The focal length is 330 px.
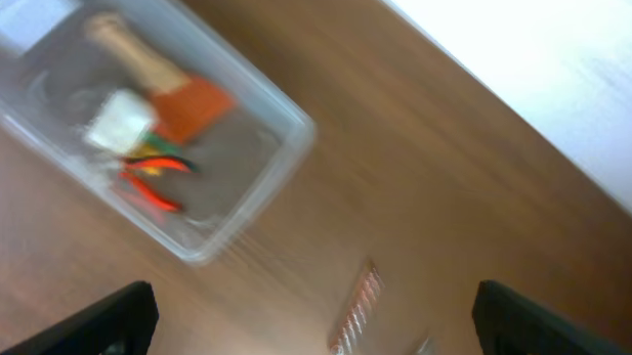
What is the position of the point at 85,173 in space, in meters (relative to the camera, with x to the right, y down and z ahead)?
(-0.275, -0.005, 0.389)

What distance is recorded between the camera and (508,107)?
522 mm

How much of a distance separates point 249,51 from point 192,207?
0.220 metres

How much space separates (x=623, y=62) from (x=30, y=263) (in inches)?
27.86

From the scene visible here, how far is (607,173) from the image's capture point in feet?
1.692

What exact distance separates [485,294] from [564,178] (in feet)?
1.839

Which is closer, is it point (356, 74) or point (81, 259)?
point (81, 259)

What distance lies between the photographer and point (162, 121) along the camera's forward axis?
0.391 meters

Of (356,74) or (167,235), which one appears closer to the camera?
(167,235)

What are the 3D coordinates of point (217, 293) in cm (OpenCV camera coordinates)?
(-12.0, 14.1, 40.4)

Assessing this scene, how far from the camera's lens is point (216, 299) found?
0.403 meters

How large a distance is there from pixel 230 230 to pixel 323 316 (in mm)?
161

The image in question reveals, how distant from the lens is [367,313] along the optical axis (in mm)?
438

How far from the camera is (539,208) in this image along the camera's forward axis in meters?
0.512

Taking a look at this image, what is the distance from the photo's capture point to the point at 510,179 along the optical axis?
0.507 metres

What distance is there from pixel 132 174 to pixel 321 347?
31.8 centimetres

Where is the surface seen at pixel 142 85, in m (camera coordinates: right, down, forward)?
(-0.219, -0.117, 0.413)

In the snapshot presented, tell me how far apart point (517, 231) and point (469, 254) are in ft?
0.292

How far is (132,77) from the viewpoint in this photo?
412mm

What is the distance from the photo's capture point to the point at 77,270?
1.233 ft

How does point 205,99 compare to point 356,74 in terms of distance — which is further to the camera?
point 356,74
